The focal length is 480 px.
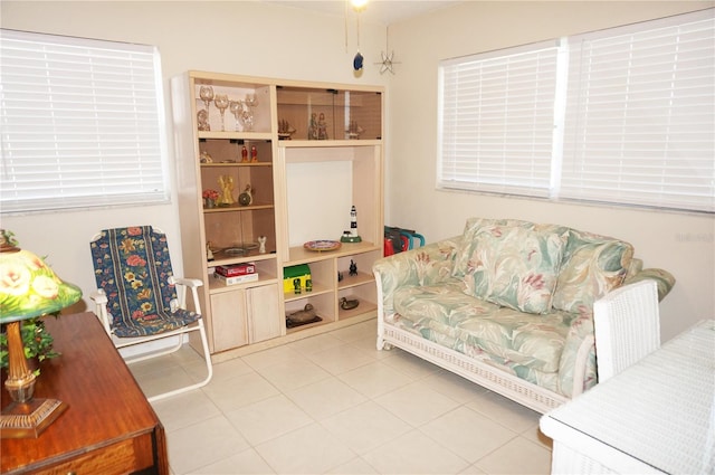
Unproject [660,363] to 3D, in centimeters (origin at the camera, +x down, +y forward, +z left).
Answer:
(40, 154, -97)

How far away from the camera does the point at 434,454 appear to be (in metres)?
2.36

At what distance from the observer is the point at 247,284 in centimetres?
349

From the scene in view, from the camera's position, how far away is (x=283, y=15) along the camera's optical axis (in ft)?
12.6

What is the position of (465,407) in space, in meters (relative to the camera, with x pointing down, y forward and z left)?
(0.98, 2.79, -0.62)

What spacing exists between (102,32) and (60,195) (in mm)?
1077

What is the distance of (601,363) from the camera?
1578mm

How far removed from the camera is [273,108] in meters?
3.38

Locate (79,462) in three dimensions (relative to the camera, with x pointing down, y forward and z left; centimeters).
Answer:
(60, 128, 74)

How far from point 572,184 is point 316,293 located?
80.6 inches

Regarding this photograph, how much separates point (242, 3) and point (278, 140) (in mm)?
1106

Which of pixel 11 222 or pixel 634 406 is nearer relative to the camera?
pixel 634 406

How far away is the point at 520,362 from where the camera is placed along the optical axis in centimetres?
262

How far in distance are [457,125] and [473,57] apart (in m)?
0.53

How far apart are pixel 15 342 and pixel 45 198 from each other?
204 cm

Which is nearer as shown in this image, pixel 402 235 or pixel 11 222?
pixel 11 222

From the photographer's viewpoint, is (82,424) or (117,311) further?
(117,311)

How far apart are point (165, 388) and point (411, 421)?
1567 millimetres

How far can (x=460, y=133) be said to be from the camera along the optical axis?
396cm

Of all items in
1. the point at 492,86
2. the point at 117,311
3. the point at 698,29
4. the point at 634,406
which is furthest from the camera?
the point at 492,86

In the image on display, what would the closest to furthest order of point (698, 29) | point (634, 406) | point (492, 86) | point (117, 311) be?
point (634, 406) → point (698, 29) → point (117, 311) → point (492, 86)

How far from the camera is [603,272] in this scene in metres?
2.73

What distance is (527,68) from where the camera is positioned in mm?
3418
